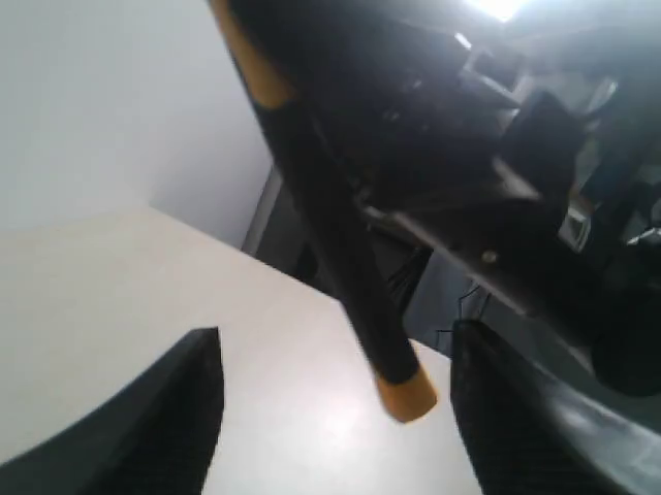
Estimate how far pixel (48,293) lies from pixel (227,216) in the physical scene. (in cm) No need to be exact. Approx. 69 cm
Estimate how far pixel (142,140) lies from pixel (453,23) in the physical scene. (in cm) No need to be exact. Approx. 73 cm
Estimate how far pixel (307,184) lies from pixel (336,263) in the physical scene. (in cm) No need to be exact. Approx. 3 cm
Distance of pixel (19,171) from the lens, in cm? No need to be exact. Approx. 62 cm
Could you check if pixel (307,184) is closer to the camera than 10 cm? No
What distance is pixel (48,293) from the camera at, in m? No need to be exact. Approx. 0.56 m
